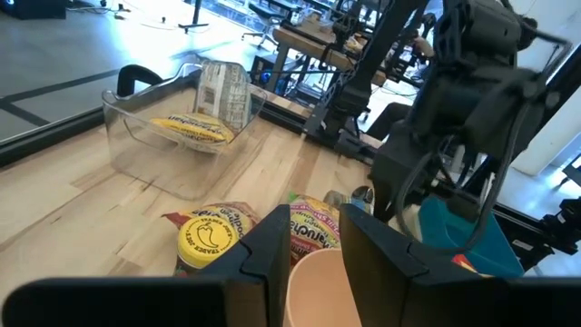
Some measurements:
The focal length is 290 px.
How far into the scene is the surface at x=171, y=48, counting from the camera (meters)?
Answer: 3.361 m
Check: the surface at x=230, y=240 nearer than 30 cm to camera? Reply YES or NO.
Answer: YES
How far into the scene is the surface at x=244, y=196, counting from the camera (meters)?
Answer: 0.469 m
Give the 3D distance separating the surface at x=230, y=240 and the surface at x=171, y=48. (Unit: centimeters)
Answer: 367.2 cm
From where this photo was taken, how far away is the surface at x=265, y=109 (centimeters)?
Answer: 73.6 cm
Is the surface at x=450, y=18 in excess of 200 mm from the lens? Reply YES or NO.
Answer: YES
